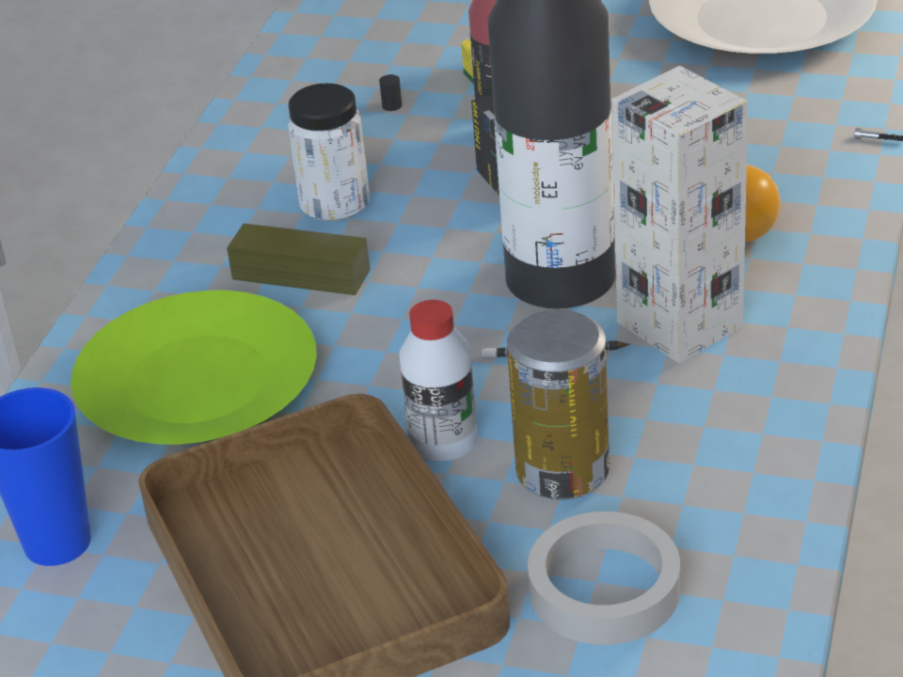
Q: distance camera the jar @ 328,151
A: The camera is 1.61 m from the jar @ 328,151.
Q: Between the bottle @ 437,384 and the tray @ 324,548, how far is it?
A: Around 0.14 m, point to point.
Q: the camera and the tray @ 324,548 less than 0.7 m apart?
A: Nope
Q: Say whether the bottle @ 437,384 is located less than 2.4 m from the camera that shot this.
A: Yep
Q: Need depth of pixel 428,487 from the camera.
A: Around 1.36 m.
